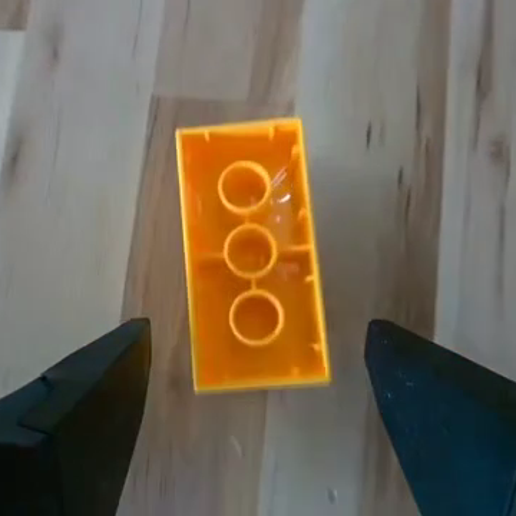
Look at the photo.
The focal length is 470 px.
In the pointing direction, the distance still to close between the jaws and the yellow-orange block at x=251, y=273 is 0.6 centimetres.
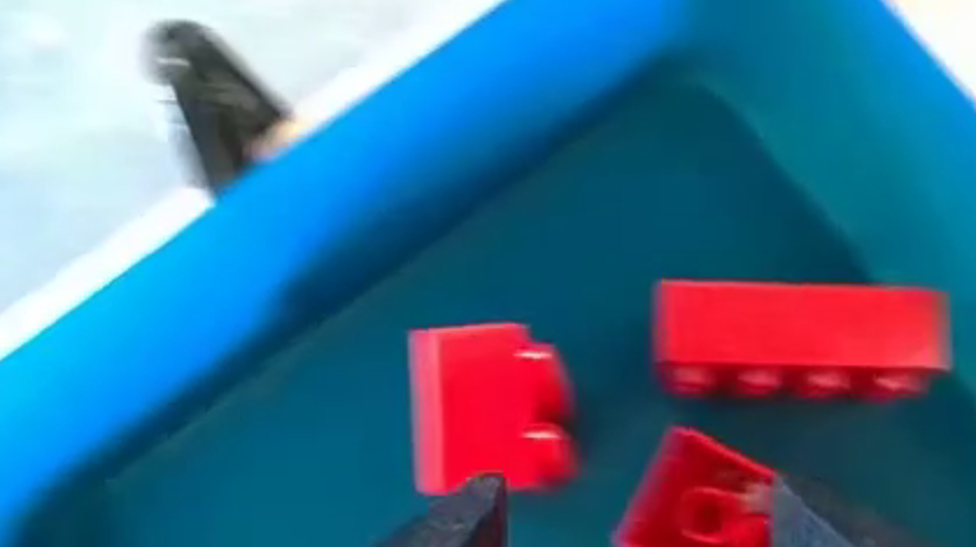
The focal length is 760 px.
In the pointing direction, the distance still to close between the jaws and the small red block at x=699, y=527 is 6.2 centimetres.
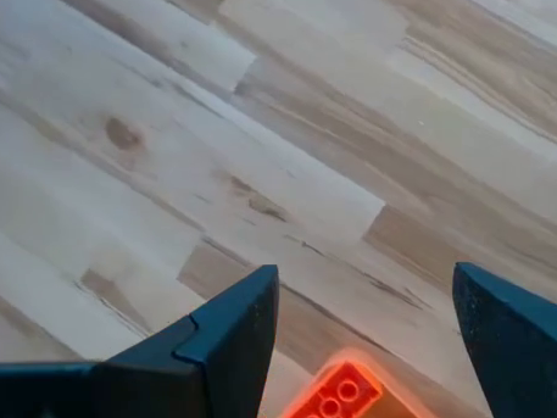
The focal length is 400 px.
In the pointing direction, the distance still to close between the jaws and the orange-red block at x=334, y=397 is 9.1 centimetres.
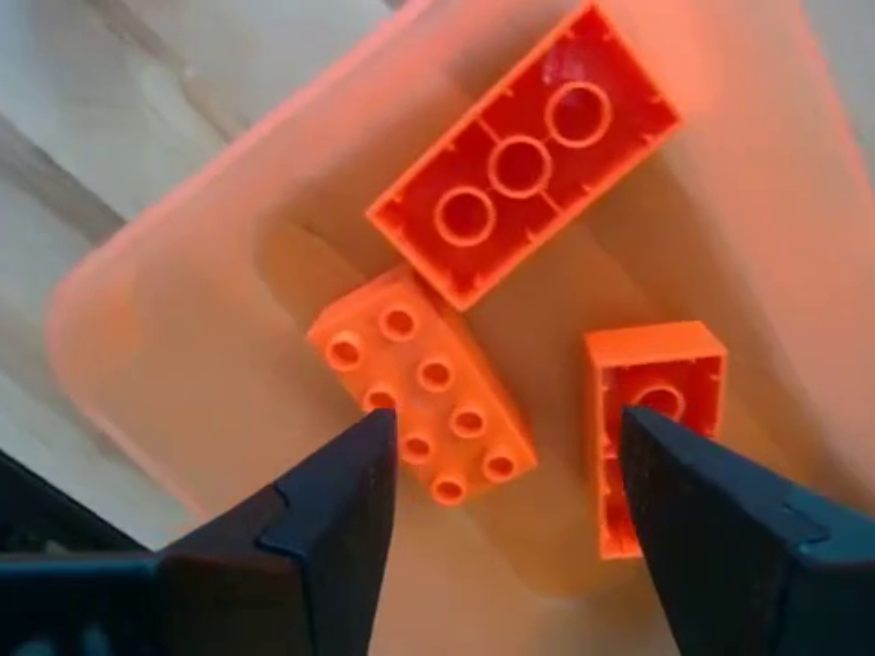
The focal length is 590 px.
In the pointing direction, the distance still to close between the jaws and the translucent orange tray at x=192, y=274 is 6.2 centimetres.
